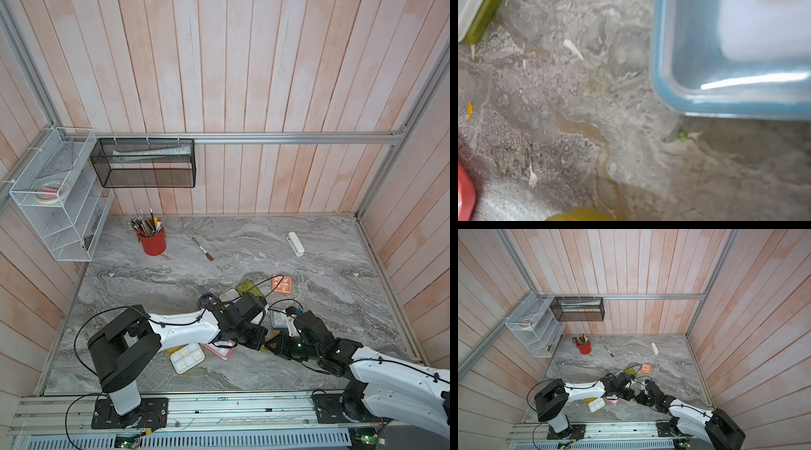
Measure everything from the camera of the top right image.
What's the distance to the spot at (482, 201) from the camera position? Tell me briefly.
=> Around 15.6 cm.
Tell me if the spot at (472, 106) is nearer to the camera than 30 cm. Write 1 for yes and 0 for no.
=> 1
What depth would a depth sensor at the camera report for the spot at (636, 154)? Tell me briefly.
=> 10.6 cm from the camera.
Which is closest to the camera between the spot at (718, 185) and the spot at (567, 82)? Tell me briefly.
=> The spot at (718, 185) is nearer the lens.
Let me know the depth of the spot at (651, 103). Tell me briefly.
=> Close to 10.4 cm.
